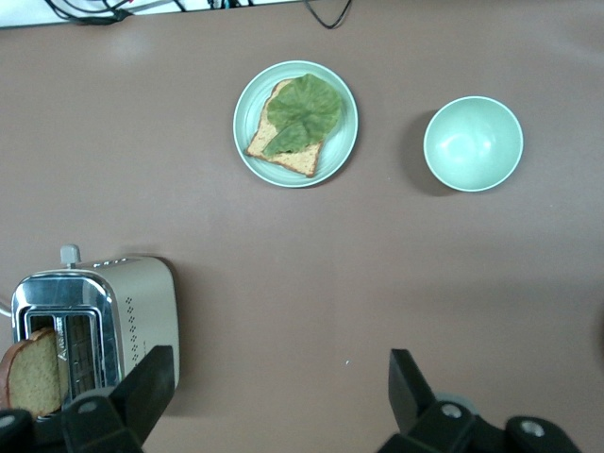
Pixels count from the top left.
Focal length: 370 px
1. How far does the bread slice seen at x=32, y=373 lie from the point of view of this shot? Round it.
46 centimeters.
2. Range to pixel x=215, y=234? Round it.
63 centimeters.
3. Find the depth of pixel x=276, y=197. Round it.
61 centimeters.
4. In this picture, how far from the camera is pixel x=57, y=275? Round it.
48 centimeters.
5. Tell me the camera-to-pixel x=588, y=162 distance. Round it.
55 centimeters.
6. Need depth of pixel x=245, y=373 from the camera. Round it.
63 centimeters.
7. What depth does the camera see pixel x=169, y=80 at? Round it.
62 centimeters.
